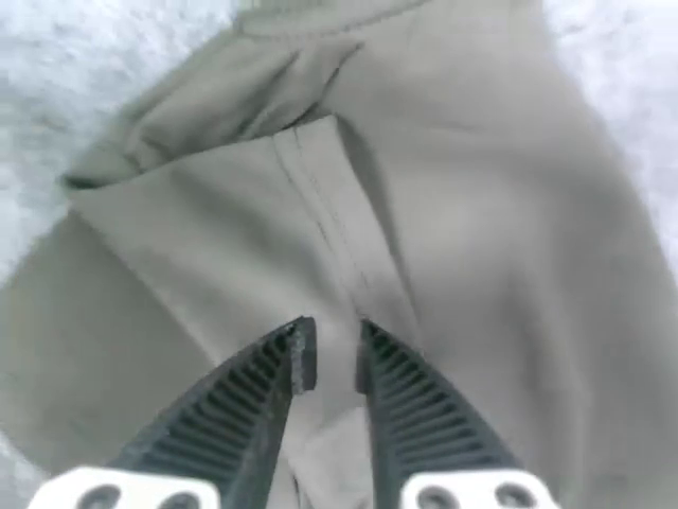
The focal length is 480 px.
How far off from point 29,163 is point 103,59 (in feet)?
0.131

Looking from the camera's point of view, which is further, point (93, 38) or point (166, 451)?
point (93, 38)

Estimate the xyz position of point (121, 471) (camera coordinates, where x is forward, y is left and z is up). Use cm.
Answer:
(7.8, 3.5, -3.6)

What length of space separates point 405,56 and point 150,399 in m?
0.134

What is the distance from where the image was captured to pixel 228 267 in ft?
0.486

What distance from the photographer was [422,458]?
85 mm

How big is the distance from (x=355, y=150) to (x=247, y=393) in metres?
0.080

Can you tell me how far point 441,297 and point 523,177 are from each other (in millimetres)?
45

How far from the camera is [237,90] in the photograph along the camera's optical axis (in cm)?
14.1

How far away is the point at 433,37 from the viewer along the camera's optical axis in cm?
14.4

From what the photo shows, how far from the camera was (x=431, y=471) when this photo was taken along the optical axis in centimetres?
8.3

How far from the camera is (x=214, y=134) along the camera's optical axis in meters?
0.146

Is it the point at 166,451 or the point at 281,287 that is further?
the point at 281,287

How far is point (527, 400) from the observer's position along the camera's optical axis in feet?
0.526

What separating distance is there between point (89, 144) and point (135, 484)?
11.2cm

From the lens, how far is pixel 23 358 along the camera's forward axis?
6.05 inches

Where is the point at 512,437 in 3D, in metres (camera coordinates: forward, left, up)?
(0.162, -0.059, -0.063)

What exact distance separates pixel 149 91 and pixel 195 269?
55 millimetres

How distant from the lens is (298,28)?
0.142 metres

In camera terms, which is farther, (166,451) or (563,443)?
(563,443)

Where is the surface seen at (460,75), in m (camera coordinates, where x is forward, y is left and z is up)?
(0.144, -0.037, 0.052)
